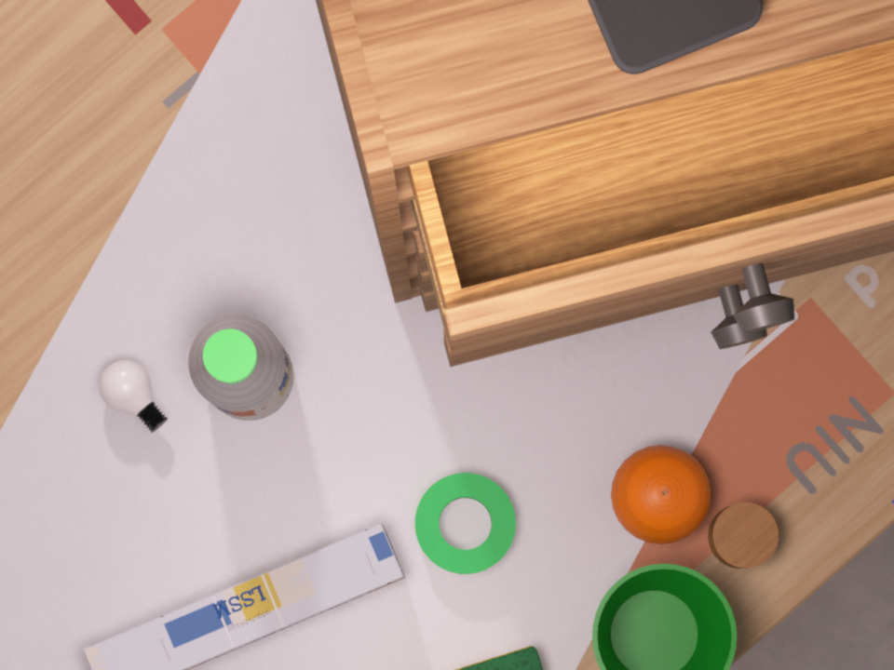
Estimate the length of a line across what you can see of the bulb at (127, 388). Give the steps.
Actual size ≈ 4.7 cm
Opposite edges: (107, 368), (162, 423)
Size in the image = √((162 - 107)² + (423 - 368)²) = 78 px
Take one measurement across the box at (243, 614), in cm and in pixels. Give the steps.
Actual size ≈ 3.5 cm
Opposite edges: (232, 586), (255, 640)
Size in the image = √((255 - 232)² + (640 - 586)²) = 59 px
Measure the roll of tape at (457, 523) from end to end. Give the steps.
Actual size ≈ 6.1 cm
Opposite edges: (414, 523), (515, 523)
Size in the image = 515 - 414 = 101 px
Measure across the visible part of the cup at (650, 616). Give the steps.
Actual size ≈ 8.0 cm
Opposite edges: (595, 616), (733, 616)
Size in the image = 733 - 595 = 138 px
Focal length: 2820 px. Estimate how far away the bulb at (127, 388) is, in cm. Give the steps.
Distance from the camera = focal length · actual size / size in the image = 2820 · 4.7 / 78 = 169.9 cm
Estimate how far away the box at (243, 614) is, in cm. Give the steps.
Distance from the camera = focal length · actual size / size in the image = 2820 · 3.5 / 59 = 167.3 cm
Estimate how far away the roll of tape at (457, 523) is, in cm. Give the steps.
Distance from the camera = focal length · actual size / size in the image = 2820 · 6.1 / 101 = 170.3 cm
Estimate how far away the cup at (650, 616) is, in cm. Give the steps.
Distance from the camera = focal length · actual size / size in the image = 2820 · 8.0 / 138 = 163.5 cm
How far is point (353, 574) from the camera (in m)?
1.677
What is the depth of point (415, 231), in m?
1.426
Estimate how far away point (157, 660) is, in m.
1.673
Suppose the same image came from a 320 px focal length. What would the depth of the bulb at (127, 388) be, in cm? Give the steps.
Distance from the camera = focal length · actual size / size in the image = 320 · 4.7 / 78 = 19.3 cm
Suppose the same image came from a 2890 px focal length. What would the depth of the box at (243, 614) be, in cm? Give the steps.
Distance from the camera = focal length · actual size / size in the image = 2890 · 3.5 / 59 = 171.4 cm
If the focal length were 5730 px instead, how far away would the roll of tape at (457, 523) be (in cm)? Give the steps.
Distance from the camera = focal length · actual size / size in the image = 5730 · 6.1 / 101 = 346.1 cm
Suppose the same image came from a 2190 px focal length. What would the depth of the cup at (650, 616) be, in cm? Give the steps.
Distance from the camera = focal length · actual size / size in the image = 2190 · 8.0 / 138 = 127.0 cm
